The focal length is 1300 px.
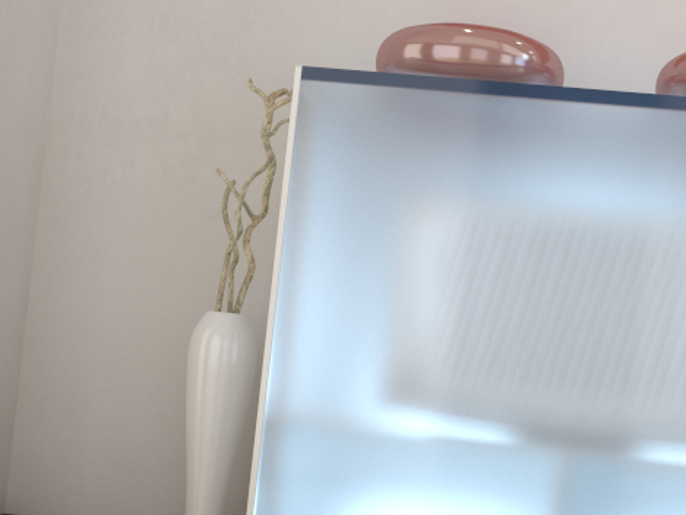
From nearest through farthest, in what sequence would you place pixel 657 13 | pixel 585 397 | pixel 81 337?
pixel 585 397 → pixel 657 13 → pixel 81 337

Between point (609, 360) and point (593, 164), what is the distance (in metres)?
0.51

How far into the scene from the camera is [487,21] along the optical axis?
411 cm

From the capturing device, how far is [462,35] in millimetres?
3513

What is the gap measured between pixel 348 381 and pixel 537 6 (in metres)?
1.43

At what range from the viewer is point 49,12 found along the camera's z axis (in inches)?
169

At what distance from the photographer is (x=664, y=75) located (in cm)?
356

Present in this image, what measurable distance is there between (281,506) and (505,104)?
1209 millimetres

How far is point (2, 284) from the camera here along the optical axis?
4115 mm

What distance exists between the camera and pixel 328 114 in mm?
3475

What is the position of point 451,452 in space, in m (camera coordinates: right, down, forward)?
(0.28, 0.51, 3.34)

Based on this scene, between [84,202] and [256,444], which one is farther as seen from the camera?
[84,202]

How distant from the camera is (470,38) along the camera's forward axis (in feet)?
11.5

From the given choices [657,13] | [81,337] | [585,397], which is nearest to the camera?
[585,397]

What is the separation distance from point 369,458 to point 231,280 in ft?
2.65

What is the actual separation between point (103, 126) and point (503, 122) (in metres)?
1.52

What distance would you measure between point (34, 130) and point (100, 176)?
25cm

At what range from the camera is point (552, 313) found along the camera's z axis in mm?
3322

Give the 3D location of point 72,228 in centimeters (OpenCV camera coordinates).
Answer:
(-88, -9, 430)

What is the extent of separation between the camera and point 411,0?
13.6 ft

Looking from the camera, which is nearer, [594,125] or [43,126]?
[594,125]

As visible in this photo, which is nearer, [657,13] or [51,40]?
[657,13]

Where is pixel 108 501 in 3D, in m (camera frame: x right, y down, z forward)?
(-0.75, 0.79, 4.20)
